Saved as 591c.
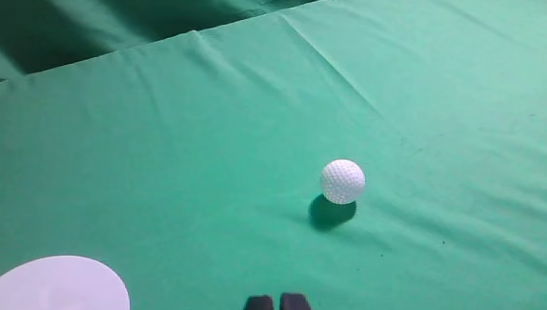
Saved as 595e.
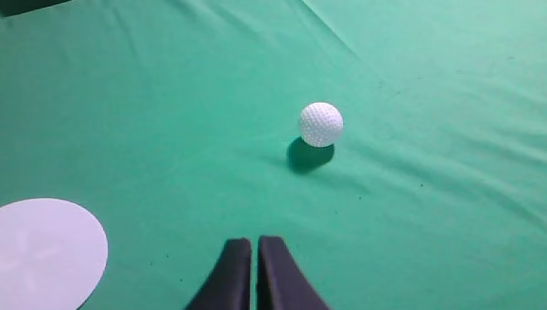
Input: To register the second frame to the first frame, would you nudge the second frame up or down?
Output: Down
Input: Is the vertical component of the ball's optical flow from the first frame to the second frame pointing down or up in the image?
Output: Up
